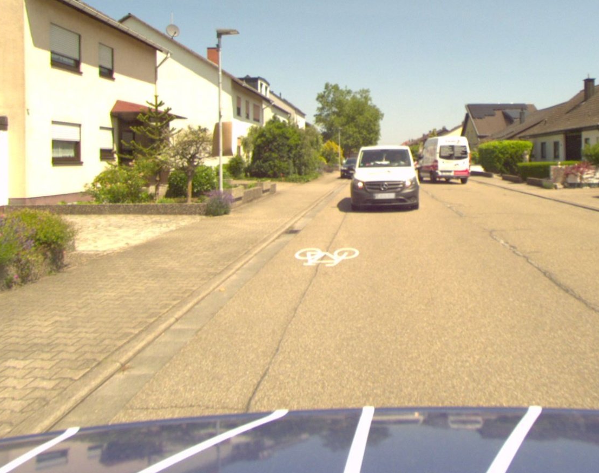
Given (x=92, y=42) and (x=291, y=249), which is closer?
(x=291, y=249)

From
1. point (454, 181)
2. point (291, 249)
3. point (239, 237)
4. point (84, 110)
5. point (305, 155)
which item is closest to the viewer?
point (291, 249)

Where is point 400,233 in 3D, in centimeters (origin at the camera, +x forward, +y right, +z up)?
(1037, 220, 9)

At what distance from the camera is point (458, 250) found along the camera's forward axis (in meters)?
8.29

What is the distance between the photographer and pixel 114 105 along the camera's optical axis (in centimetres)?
1784

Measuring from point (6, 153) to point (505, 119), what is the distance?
66.6 meters

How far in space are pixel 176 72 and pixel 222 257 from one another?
86.3ft

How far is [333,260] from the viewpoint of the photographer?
26.4 feet

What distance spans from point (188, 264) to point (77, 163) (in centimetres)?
997

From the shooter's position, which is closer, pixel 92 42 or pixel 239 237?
pixel 239 237

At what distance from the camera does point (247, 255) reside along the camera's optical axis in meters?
8.60

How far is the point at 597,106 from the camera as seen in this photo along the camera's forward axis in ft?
95.8

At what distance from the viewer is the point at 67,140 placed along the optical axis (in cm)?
1559

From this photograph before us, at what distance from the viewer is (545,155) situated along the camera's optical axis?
3525cm

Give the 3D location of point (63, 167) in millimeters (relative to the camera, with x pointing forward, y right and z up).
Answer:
(15437, -6731, 2126)

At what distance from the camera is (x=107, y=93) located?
17.4 m

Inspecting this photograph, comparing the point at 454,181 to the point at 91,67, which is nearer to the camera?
the point at 91,67

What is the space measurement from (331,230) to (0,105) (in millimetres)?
9384

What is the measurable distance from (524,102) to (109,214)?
239ft

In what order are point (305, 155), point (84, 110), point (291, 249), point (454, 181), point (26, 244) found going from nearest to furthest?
point (26, 244) → point (291, 249) → point (84, 110) → point (454, 181) → point (305, 155)

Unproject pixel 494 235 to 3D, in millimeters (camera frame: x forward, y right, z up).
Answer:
(9576, 3974, 20)

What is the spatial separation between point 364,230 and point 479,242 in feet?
9.31

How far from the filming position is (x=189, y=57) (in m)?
31.3
